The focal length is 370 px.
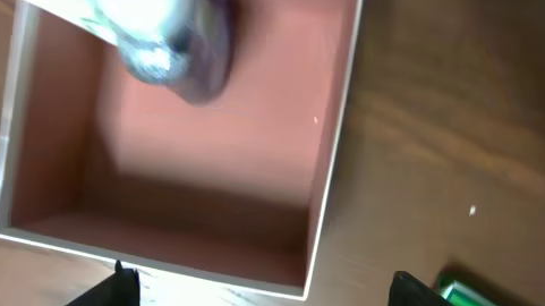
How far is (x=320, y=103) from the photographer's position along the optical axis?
29.1cm

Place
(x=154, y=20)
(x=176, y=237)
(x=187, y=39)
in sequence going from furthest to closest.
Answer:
(x=176, y=237)
(x=187, y=39)
(x=154, y=20)

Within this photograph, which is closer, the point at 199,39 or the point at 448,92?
the point at 199,39

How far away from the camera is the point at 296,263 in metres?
0.267

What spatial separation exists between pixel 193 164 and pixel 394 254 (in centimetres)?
17.5

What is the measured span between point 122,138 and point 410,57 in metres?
0.238

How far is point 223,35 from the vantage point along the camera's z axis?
0.845 ft

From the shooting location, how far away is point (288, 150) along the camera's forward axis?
29.2cm

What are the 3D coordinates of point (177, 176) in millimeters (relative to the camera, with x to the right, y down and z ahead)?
(-77, 19, 297)

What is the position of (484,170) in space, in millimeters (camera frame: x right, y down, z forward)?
(163, 14, 285)

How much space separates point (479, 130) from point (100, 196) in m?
0.307

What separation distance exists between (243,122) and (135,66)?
11.4 centimetres

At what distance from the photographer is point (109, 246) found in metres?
0.224

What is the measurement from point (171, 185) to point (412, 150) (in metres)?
0.193

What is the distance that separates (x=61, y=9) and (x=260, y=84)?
0.145 meters

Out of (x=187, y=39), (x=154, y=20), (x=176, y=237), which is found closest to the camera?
(x=154, y=20)

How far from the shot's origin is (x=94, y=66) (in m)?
0.291

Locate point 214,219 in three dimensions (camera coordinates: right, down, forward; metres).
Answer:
(-0.047, 0.054, 0.295)

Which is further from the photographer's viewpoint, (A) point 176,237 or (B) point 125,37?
(A) point 176,237

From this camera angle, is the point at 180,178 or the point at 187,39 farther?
the point at 180,178

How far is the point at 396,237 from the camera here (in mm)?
289

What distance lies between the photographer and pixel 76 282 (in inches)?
11.91

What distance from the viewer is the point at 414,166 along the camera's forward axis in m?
0.288
